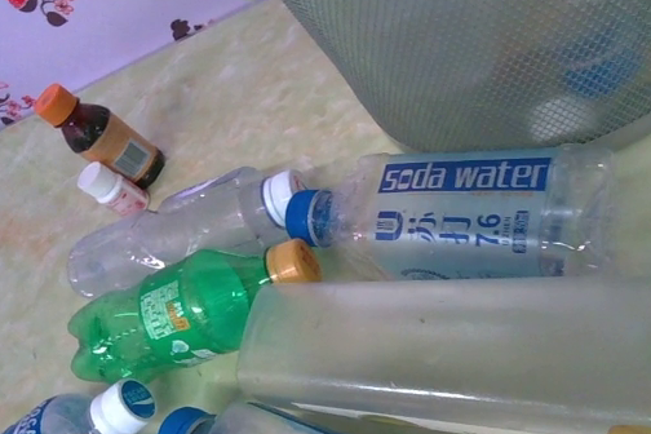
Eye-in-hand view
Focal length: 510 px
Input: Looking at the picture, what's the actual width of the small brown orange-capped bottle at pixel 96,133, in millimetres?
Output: 41 millimetres
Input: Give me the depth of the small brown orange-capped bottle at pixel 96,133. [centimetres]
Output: 39.1 centimetres
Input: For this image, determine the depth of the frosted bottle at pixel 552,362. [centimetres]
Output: 16.6 centimetres
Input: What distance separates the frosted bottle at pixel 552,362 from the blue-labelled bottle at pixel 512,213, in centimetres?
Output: 6.0 centimetres
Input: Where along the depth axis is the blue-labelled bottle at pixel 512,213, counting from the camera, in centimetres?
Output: 19.6 centimetres
